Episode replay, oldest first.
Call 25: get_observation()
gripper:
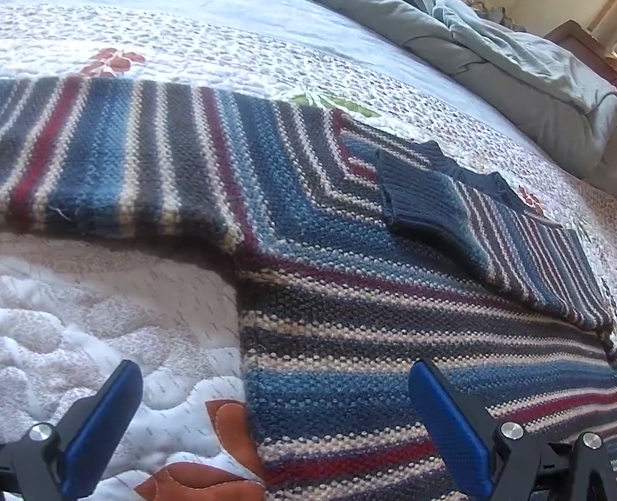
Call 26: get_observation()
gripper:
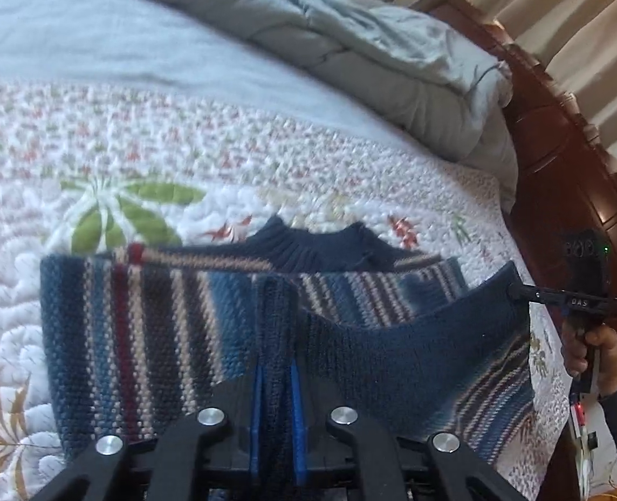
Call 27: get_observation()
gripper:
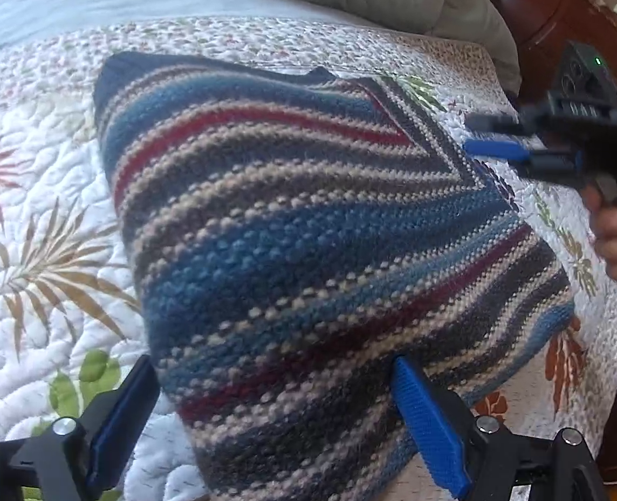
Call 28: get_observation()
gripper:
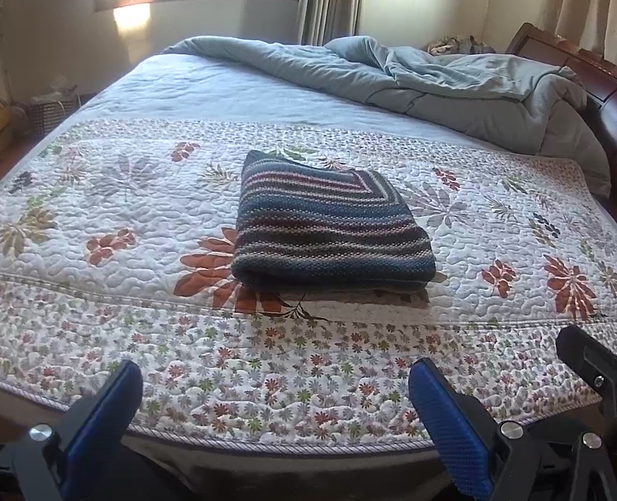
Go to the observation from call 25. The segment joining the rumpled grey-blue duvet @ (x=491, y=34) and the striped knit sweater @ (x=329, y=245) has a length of 921 mm.
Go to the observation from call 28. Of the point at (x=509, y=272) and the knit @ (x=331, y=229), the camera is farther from the point at (x=509, y=272).
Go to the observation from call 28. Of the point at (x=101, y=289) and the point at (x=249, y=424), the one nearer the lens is the point at (x=249, y=424).
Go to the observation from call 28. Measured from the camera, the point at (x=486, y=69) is 976 mm away.
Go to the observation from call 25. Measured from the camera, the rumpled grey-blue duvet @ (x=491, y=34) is 671 mm away.
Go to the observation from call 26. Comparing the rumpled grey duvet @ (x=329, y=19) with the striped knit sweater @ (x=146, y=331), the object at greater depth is the rumpled grey duvet.
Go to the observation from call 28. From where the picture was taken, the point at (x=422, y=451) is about 297 mm away.
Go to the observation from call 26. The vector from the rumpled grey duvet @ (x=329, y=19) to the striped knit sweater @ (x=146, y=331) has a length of 711 mm.
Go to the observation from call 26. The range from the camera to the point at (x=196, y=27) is 516 mm.
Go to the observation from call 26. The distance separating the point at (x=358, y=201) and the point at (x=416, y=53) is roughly 514 mm.
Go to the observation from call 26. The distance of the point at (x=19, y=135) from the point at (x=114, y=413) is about 252 mm.
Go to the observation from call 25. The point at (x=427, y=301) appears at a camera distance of 204 mm.
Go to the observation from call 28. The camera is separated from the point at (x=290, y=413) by 302 mm.
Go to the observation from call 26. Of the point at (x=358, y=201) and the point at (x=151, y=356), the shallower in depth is the point at (x=151, y=356).
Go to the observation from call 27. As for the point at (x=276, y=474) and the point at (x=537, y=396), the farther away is the point at (x=537, y=396).
